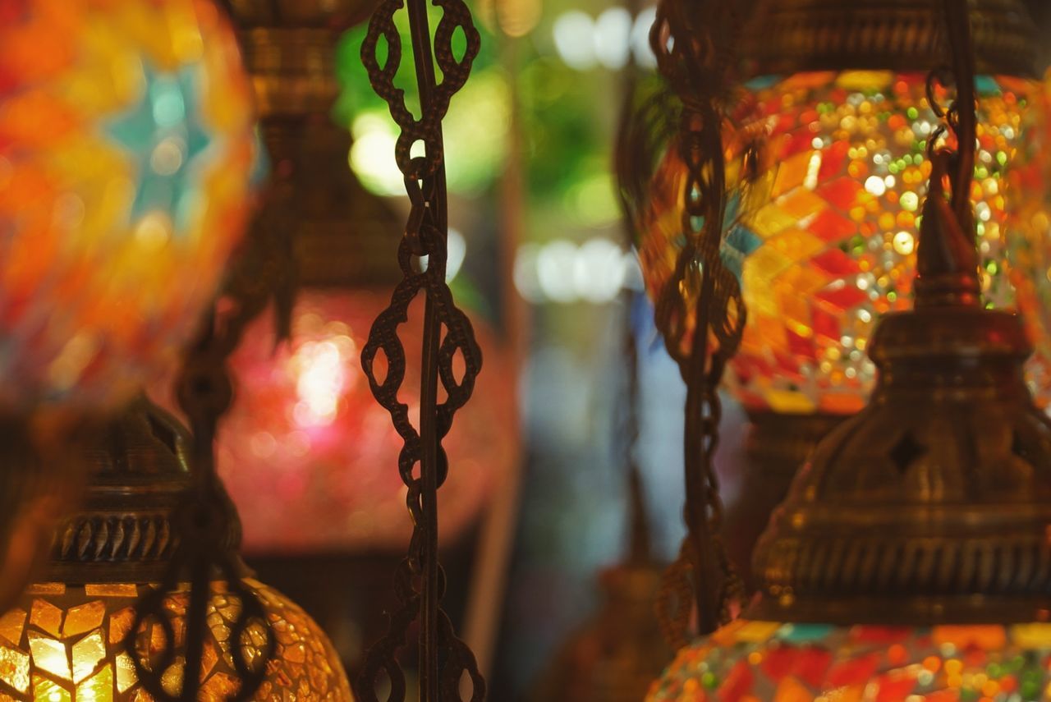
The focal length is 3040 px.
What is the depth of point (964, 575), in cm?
101.7
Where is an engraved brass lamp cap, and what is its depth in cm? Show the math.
Location: (130, 503)
Opposite edges: (90, 581), (172, 417)
Size in pixels = sqrt((172 - 90)^2 + (581 - 417)^2) = 183 px
Actual size ≈ 7.0 cm
Distance = focal length * actual size / size in pixels = 3040 * 7.0 / 183 = 116.3 cm
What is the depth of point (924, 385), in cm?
104.9
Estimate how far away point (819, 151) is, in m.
1.309
